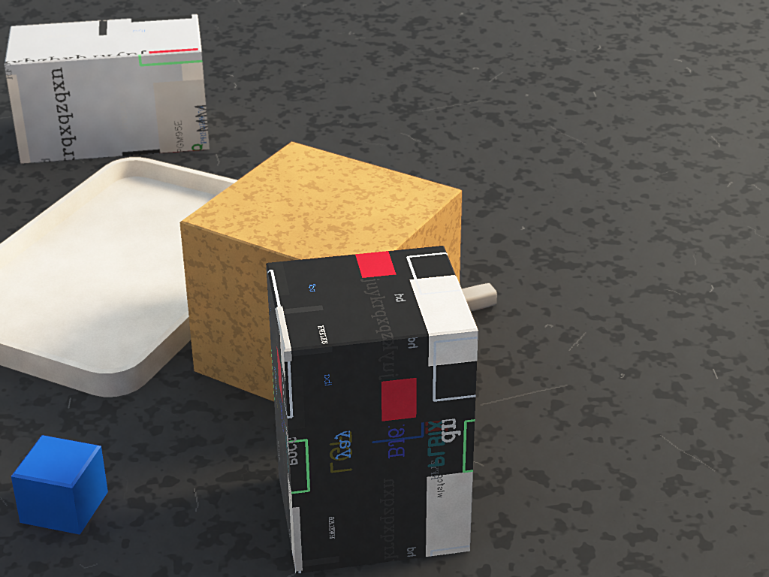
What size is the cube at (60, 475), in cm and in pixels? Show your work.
Real span: about 4.0 cm
Edge pixels: (50, 528), (68, 440)
Apparent span = sqrt((68 - 50)^2 + (528 - 440)^2) = 90 px
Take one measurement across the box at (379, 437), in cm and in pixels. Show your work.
Real span: about 13.5 cm
Edge pixels: (369, 252), (387, 561)
Apparent span = sqrt((387 - 369)^2 + (561 - 252)^2) = 310 px
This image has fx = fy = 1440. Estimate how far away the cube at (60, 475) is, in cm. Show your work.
Depth = focal length * real span / apparent span = 1440 * 4.0 / 90 = 64.0 cm
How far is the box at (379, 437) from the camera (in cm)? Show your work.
Depth = focal length * real span / apparent span = 1440 * 13.5 / 310 = 62.7 cm
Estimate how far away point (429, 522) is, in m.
0.619
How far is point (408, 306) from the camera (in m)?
0.580
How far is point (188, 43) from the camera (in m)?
0.918
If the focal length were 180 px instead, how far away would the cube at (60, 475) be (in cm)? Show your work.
Depth = focal length * real span / apparent span = 180 * 4.0 / 90 = 8.0 cm
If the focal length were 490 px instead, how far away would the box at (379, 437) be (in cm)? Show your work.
Depth = focal length * real span / apparent span = 490 * 13.5 / 310 = 21.3 cm
